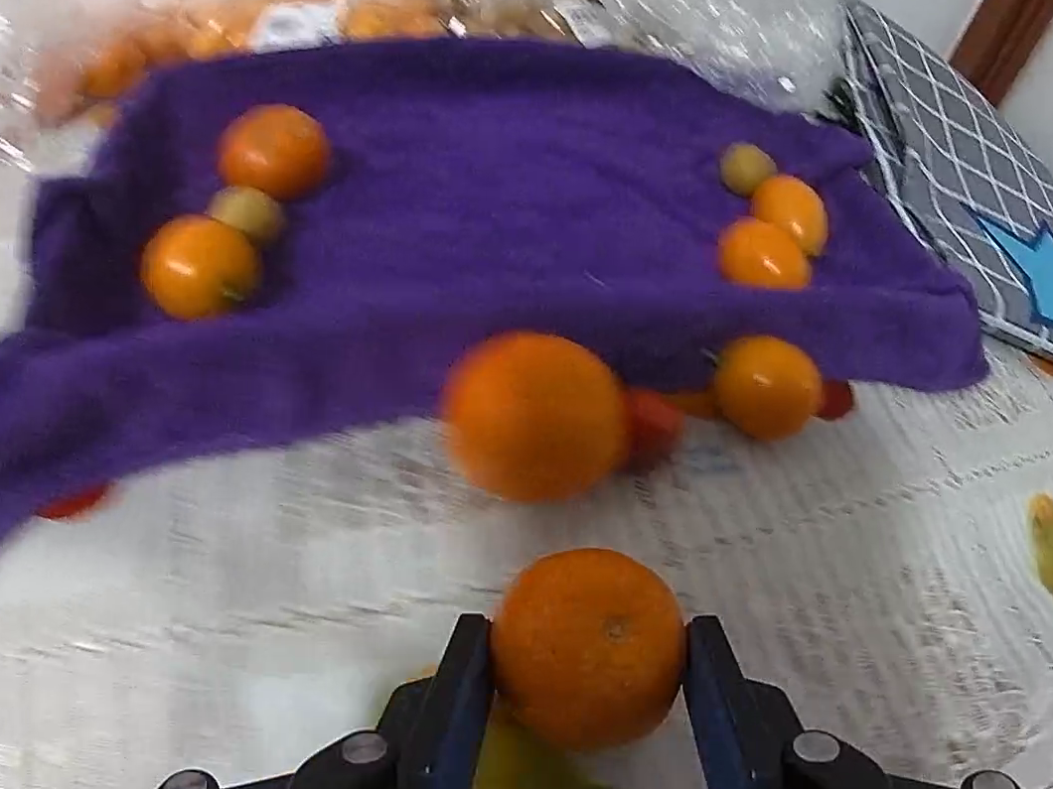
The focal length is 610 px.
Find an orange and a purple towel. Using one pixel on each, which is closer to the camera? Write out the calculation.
Orange: at (588, 628), depth ≈ 10.6 cm
Purple towel: at (527, 185), depth ≈ 22.9 cm
Comparison: 10.6 < 22.9
Answer: orange
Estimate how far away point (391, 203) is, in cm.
20.5
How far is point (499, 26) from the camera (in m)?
0.288
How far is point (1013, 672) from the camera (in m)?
0.161
